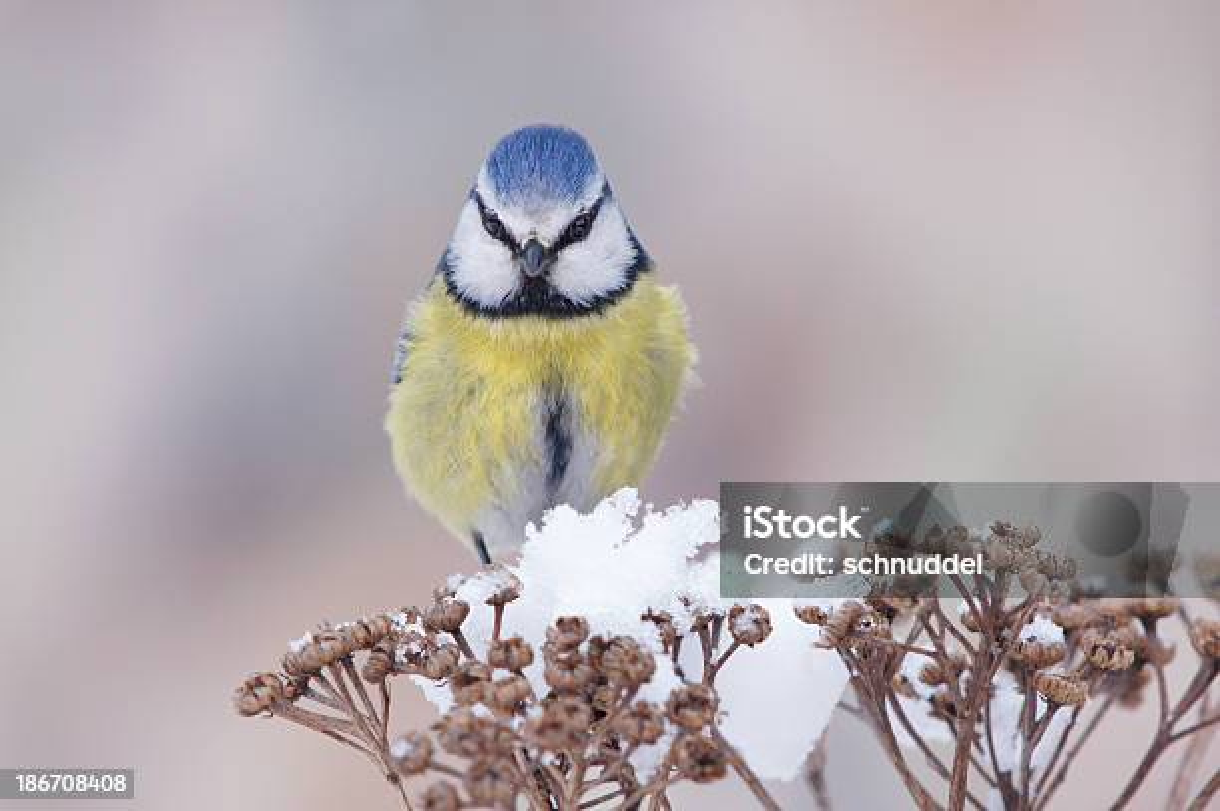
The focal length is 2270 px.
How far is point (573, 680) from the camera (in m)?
0.271
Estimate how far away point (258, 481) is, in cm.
55.1
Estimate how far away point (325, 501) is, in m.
0.554
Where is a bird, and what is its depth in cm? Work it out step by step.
Pixel: (533, 351)
Edge pixels: (489, 562), (577, 132)
Span in pixels = sqrt((577 - 489)^2 + (562 - 132)^2) = 439 px
Real span ≈ 8.1 cm
Distance = focal length * real span / span in pixels = 2270 * 8.1 / 439 = 41.9 cm
